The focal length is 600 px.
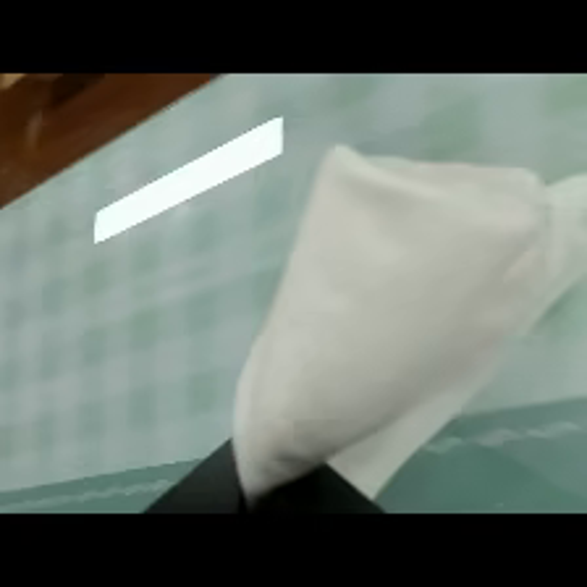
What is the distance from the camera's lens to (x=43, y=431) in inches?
26.91

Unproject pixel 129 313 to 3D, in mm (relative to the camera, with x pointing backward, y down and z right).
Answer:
(-623, -14, -129)

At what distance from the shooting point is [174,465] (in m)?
0.556

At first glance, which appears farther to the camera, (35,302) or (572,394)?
(35,302)

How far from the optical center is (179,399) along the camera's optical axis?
56.4 centimetres

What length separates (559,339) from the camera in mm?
378

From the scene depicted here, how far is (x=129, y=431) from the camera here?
0.600m

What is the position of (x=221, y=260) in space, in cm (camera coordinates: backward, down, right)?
(-55.6, -6.1, -3.1)

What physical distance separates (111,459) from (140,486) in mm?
48

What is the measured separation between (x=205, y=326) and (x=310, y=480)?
0.411 meters

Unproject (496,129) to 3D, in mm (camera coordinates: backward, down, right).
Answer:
(-417, -137, 168)

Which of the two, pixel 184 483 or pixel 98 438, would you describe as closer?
pixel 184 483

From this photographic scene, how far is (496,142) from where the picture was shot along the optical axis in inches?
16.36

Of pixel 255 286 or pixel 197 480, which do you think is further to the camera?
pixel 255 286

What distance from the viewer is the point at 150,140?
638mm

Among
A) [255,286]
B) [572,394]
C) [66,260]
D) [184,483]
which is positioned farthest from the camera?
[66,260]

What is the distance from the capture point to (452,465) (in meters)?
0.411

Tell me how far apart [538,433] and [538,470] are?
23 mm

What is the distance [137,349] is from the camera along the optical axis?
0.608 meters

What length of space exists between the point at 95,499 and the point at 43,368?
0.569ft

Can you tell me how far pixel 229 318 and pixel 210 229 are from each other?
0.302 feet

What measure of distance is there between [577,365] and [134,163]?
1.555 ft

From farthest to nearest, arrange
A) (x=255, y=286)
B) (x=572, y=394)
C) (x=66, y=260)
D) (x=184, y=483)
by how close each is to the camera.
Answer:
(x=66, y=260), (x=255, y=286), (x=572, y=394), (x=184, y=483)
